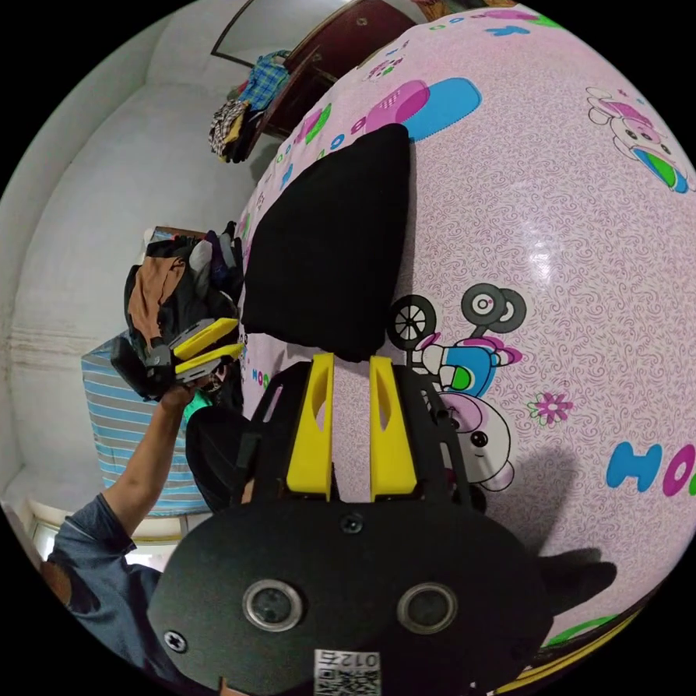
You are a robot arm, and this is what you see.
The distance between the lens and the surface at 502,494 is 13.2 cm.
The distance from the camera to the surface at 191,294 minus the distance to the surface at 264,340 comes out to 16.8 cm.
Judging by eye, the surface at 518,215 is 13.2 cm from the camera.
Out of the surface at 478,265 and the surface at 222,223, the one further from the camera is the surface at 222,223.
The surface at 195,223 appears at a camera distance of 188.6 cm.
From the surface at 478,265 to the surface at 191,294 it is 96.1 cm.
